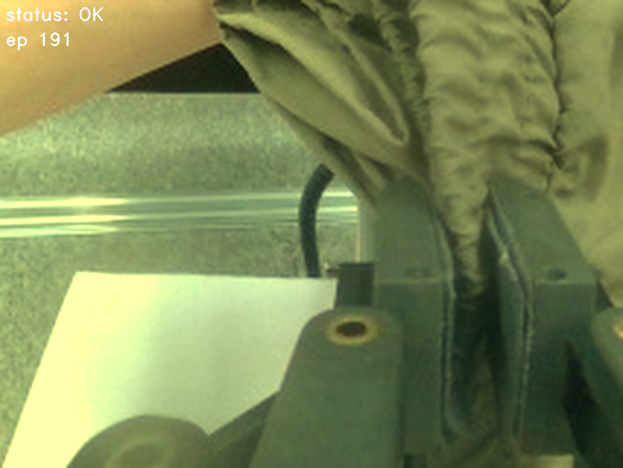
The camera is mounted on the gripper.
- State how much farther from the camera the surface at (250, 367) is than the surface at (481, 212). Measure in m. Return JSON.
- {"answer_m": 0.16}
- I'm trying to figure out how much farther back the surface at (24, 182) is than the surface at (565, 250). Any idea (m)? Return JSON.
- {"answer_m": 1.21}
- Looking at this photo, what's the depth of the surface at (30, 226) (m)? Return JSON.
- {"answer_m": 1.22}
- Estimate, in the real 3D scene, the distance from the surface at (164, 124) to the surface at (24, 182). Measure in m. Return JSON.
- {"answer_m": 0.29}
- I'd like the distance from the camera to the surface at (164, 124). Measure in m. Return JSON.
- {"answer_m": 1.39}
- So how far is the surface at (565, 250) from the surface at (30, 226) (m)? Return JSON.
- {"answer_m": 1.26}
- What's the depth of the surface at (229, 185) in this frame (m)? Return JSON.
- {"answer_m": 1.26}
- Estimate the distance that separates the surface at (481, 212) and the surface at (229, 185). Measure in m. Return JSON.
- {"answer_m": 1.18}
